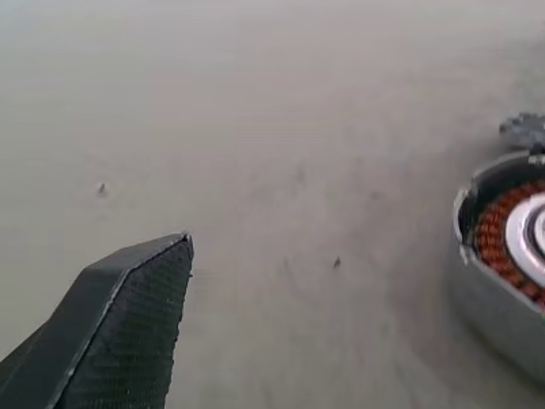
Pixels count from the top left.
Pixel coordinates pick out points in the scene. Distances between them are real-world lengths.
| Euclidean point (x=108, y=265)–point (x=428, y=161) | 17.2 centimeters |
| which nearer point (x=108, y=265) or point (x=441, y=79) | point (x=108, y=265) |
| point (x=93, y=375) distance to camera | 6.6 centimeters |
